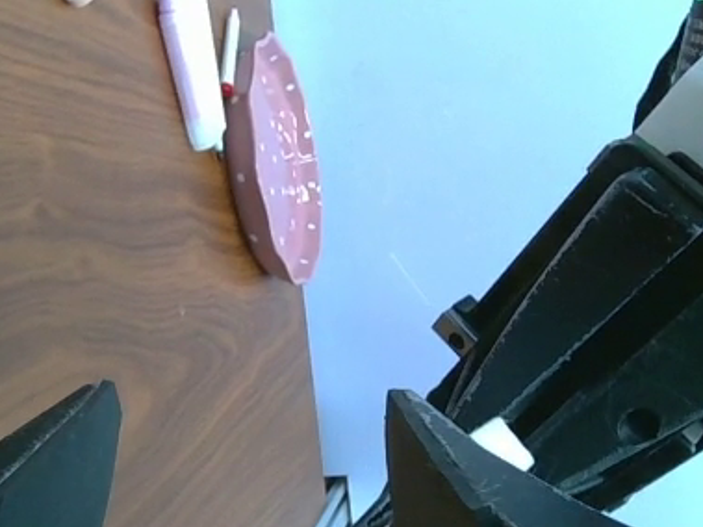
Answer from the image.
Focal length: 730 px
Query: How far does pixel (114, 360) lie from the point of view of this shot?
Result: 0.313 metres
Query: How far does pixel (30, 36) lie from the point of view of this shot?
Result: 0.277 metres
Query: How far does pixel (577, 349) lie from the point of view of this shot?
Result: 0.181 metres
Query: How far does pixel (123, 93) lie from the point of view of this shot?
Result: 0.351 metres
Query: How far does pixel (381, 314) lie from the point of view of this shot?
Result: 0.715 metres
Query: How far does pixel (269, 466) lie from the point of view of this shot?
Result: 0.512 metres
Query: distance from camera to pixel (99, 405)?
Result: 0.131 metres
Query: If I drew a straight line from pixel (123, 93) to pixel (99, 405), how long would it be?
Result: 0.255 metres
